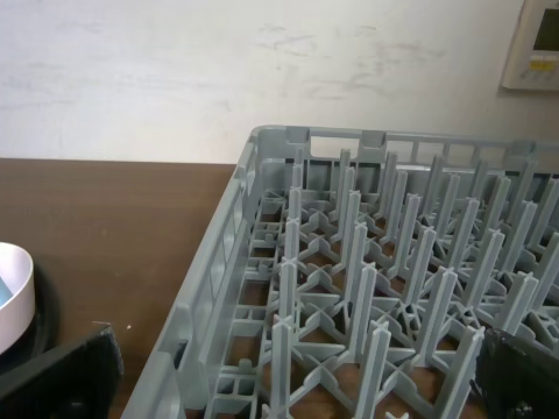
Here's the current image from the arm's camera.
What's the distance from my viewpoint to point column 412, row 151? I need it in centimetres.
48.5 centimetres
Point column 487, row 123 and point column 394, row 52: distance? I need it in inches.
7.7 inches
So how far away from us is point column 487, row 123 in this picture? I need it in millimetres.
589 millimetres
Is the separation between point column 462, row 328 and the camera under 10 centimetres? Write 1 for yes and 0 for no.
0
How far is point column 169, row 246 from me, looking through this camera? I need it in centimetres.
42.8 centimetres
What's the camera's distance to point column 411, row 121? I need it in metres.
0.589 metres
